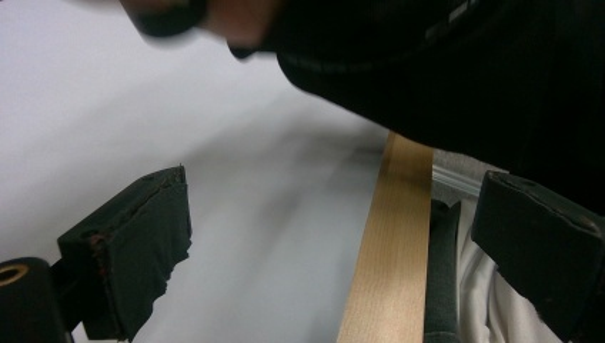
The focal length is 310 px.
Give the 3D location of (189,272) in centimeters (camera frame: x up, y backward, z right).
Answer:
(-5.3, -16.3, -6.0)

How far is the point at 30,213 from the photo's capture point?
0.174 metres

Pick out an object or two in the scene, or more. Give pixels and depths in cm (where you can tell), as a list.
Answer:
- wooden edge strip (388, 242): 21.9 cm
- white mat (107, 107): 25.5 cm
- dark sleeve (443, 70)

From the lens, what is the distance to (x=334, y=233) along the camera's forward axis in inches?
7.74

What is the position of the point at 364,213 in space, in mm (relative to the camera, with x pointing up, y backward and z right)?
(-29, -213, 42)

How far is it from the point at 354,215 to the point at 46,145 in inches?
8.64

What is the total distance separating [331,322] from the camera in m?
0.157

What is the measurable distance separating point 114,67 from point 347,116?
23.3 cm

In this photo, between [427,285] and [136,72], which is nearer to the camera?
[427,285]

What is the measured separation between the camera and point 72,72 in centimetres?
28.6

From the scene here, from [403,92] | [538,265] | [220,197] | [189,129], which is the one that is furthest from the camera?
[189,129]

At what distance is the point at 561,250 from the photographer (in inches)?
2.62

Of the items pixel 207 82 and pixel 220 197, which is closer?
pixel 220 197

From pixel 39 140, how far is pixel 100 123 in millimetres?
40

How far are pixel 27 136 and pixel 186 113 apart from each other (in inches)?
4.28

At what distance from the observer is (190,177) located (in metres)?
0.211

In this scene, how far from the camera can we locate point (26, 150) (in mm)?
207

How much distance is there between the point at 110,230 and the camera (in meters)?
0.060
